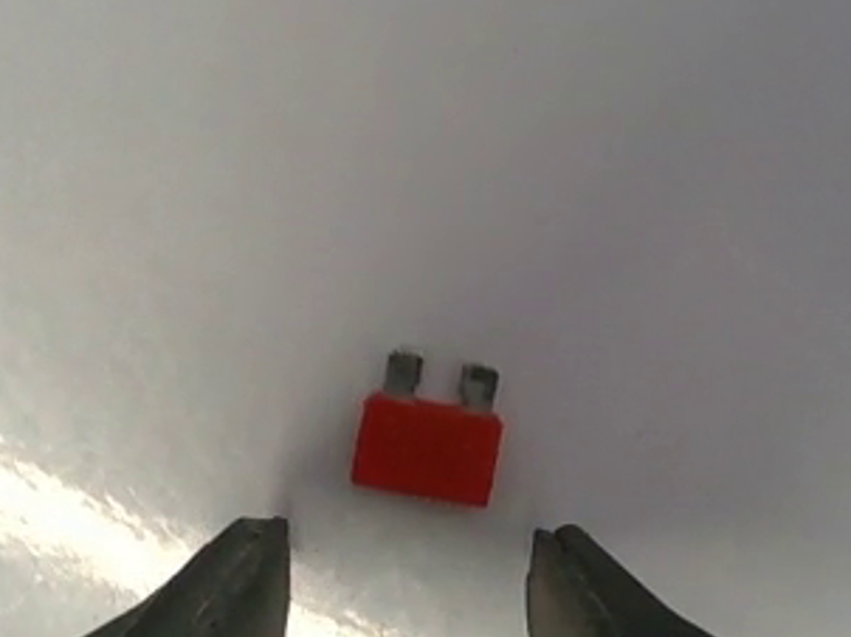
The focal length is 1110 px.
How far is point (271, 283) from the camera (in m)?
0.145
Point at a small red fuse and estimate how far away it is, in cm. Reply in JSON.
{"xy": [429, 449], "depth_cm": 15.1}
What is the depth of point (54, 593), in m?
0.160
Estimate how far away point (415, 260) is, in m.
0.144
